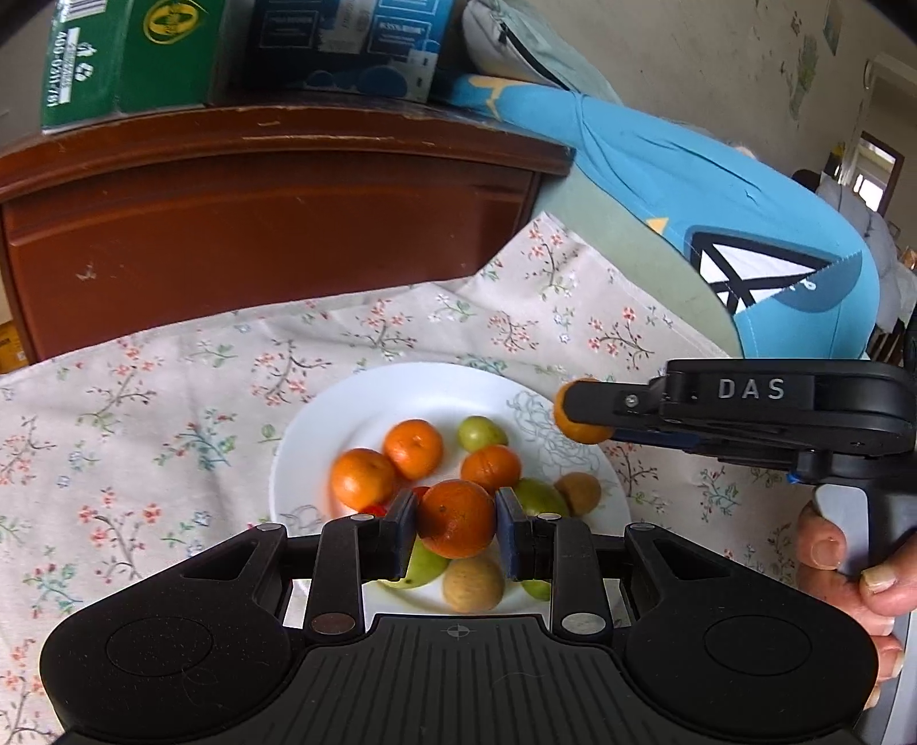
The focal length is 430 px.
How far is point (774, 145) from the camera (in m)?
1.125
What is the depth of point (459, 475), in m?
0.246
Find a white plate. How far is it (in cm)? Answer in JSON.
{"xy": [355, 415], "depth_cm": 25.3}
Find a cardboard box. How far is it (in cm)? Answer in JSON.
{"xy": [373, 47], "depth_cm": 36.0}
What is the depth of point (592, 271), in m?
0.352
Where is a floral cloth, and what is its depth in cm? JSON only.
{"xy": [138, 449], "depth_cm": 19.8}
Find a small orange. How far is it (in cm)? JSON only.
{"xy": [412, 446], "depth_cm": 22.1}
